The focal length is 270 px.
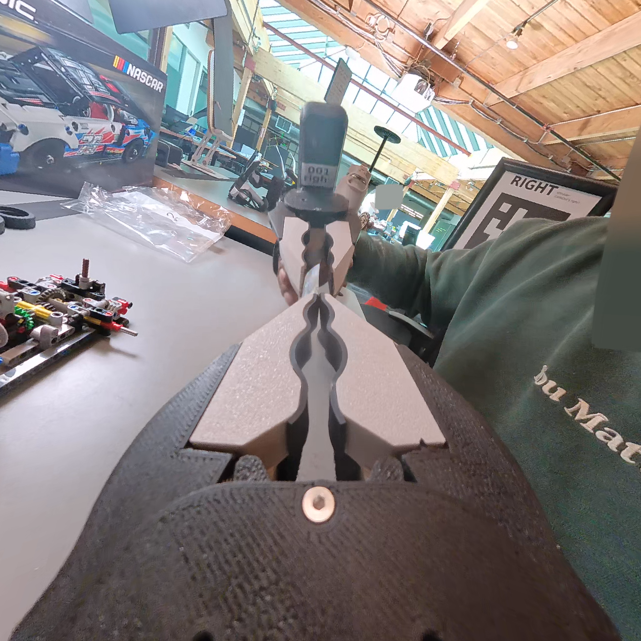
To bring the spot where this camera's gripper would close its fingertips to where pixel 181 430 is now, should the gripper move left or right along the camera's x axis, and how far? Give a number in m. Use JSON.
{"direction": "left", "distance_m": 0.035}

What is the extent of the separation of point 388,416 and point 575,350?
0.258 metres

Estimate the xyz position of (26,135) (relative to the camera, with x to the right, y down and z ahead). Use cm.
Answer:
(-43.8, -27.6, 40.1)

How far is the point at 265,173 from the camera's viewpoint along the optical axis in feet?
3.120

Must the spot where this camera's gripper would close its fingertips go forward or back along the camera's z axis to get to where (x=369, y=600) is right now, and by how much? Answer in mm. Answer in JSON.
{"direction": "back", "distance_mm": 113}

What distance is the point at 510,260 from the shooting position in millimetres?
345

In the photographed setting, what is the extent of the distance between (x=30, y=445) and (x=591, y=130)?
19.194 feet

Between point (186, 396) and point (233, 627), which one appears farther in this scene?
point (186, 396)

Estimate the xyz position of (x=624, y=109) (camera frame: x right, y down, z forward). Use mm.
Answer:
(3830, -2663, 3392)

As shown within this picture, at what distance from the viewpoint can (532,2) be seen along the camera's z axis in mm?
2775

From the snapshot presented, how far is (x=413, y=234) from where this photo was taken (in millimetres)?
3458

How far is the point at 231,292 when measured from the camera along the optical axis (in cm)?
45.4

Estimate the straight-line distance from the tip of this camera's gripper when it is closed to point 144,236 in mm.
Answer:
452

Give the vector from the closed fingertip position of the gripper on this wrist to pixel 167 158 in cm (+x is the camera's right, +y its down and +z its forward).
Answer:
(-44.2, -45.4, 62.4)

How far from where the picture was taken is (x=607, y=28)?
2.703m

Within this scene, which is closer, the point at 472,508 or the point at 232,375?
the point at 472,508

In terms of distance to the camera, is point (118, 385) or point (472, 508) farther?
point (118, 385)

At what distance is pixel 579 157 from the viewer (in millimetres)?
4363

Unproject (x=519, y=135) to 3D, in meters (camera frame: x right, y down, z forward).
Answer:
(3.173, -2.949, 4.285)

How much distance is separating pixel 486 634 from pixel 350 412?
0.042 meters

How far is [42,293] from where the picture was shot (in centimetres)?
23.7

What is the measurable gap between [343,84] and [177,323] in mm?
3157

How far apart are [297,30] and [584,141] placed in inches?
192.47

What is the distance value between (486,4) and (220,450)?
195.24 inches

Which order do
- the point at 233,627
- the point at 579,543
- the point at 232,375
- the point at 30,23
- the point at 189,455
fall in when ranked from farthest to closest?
the point at 30,23, the point at 579,543, the point at 232,375, the point at 189,455, the point at 233,627

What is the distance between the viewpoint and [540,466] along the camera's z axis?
0.680 feet

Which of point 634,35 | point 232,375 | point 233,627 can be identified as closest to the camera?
point 233,627
